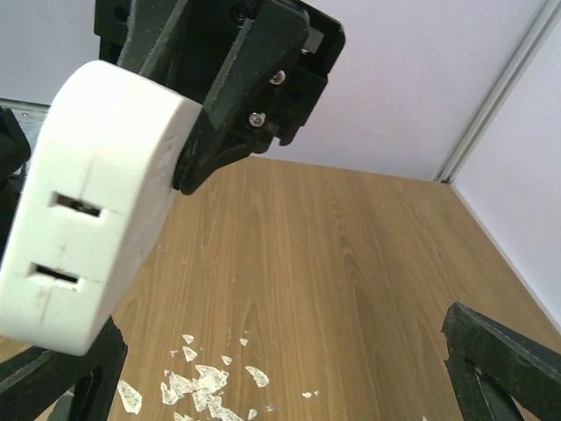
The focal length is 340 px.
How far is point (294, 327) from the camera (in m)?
0.395
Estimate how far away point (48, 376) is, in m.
0.066
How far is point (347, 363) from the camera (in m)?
0.375
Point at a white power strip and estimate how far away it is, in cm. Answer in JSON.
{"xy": [98, 195], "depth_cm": 5.4}
